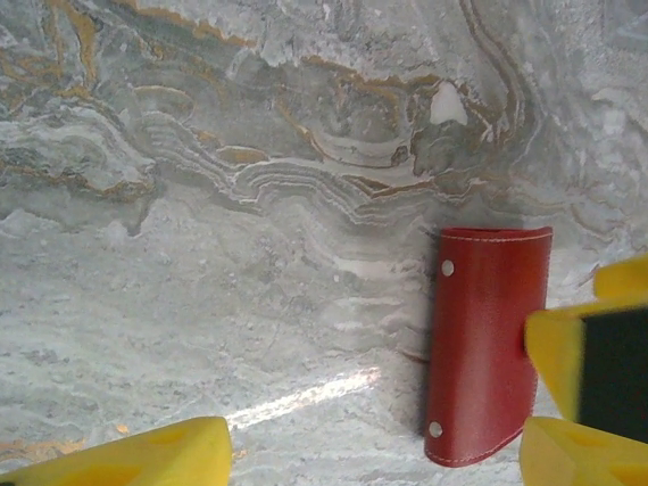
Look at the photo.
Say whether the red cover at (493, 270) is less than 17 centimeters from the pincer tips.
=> yes
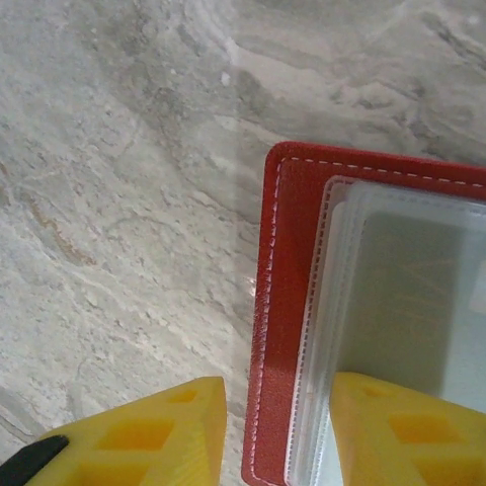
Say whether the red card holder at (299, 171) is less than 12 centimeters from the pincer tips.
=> yes
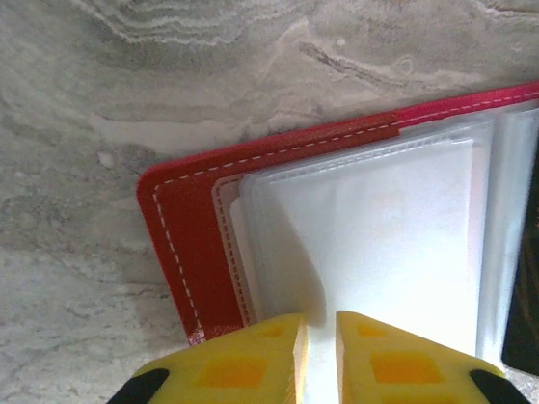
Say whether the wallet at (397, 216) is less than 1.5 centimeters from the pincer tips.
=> no
